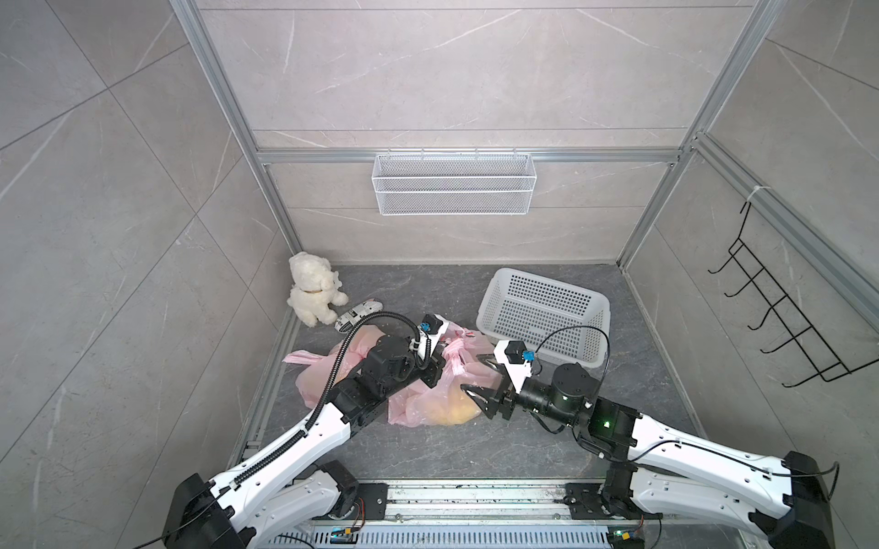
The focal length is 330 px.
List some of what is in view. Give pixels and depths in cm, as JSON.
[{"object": "black wire hook rack", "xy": [828, 366], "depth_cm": 59.1}, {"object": "white teddy bear", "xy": [314, 295], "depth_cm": 99.7}]
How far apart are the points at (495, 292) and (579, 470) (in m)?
0.521
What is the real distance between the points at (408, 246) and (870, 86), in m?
1.104
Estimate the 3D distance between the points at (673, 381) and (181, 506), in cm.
115.9
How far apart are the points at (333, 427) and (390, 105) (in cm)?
75.9
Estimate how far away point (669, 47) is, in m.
0.762
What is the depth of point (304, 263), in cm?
94.3
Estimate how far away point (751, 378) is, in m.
0.761
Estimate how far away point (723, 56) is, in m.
0.774
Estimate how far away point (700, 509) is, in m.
0.532
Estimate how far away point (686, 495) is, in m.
0.557
